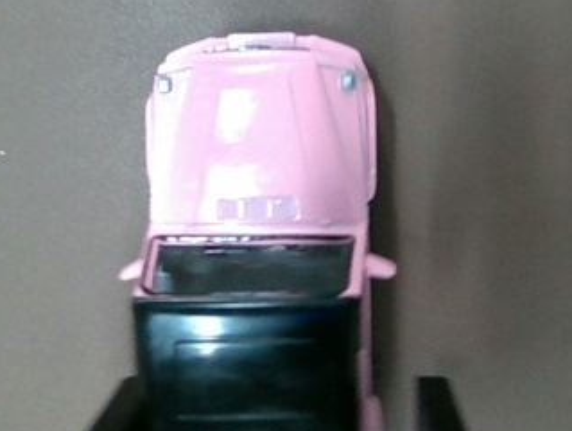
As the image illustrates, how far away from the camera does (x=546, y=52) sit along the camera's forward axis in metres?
0.165

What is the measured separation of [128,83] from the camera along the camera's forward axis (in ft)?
0.578

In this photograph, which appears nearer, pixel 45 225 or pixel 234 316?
pixel 234 316

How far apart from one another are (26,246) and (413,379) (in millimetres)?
107

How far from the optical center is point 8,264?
0.620 ft

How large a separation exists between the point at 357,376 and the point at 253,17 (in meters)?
0.089

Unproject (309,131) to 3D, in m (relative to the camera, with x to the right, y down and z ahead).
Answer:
(0.005, -0.017, 0.140)

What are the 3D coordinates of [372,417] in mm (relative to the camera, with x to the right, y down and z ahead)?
(18, 42, 151)

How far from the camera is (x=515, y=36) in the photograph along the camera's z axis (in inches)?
6.49

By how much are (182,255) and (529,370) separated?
9.9cm

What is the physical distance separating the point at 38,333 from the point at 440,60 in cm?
12.7

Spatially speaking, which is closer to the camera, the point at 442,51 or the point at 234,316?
the point at 234,316

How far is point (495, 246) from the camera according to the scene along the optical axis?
175 millimetres

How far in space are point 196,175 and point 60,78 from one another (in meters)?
0.059

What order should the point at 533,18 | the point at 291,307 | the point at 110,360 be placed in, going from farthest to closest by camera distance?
the point at 110,360
the point at 533,18
the point at 291,307

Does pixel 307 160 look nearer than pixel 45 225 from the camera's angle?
Yes

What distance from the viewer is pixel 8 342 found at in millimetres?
193

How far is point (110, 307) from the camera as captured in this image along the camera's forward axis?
189 mm

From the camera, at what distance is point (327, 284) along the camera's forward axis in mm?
132

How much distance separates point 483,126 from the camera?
0.169 meters

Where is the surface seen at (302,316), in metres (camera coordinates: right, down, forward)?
(0.003, 0.018, 0.130)

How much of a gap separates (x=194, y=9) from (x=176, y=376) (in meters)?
0.089

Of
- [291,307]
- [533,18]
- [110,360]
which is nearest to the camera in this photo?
[291,307]
